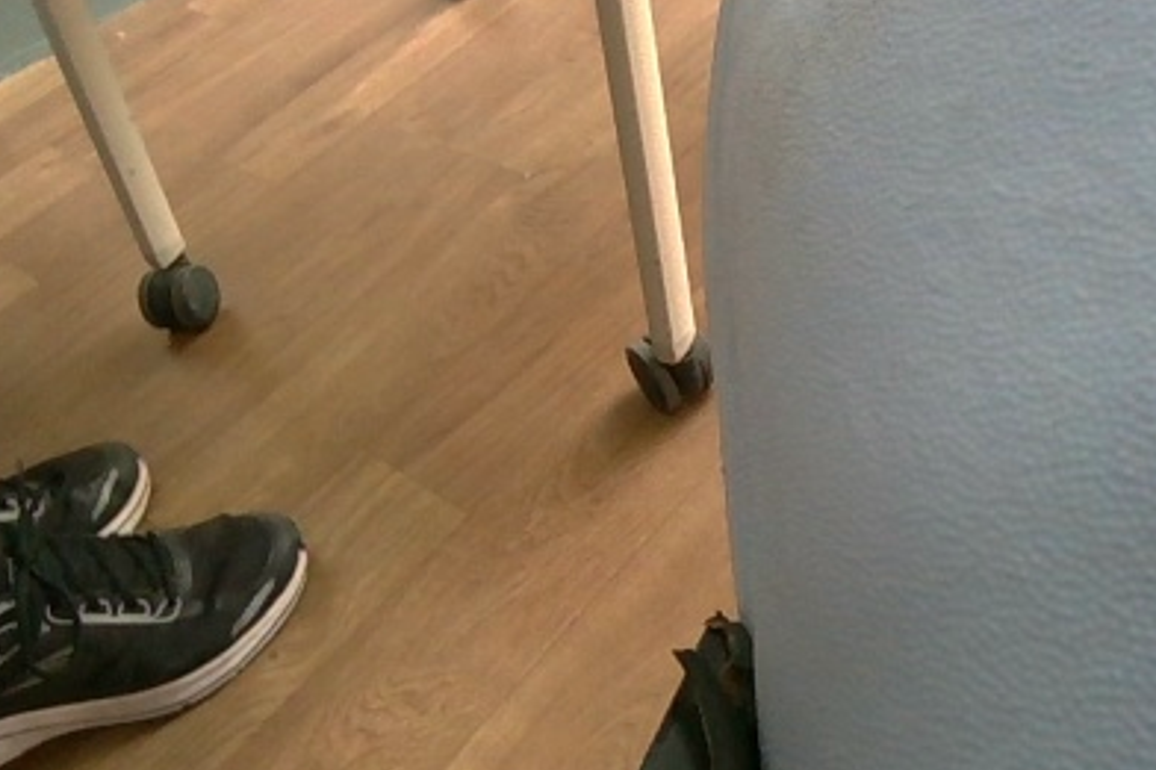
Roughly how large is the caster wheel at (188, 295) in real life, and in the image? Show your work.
Actual span: about 5.6 cm
Endpoints: (140, 295), (219, 295)
Span in pixels = 219 - 140 = 79 px
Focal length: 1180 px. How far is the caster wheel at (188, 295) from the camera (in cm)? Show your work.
Depth = focal length * actual span / span in pixels = 1180 * 5.6 / 79 = 83.6 cm
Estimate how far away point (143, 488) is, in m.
0.795
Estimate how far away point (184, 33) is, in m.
1.289
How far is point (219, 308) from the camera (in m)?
0.928
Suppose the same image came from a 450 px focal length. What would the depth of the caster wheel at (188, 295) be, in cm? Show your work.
Depth = focal length * actual span / span in pixels = 450 * 5.6 / 79 = 31.9 cm
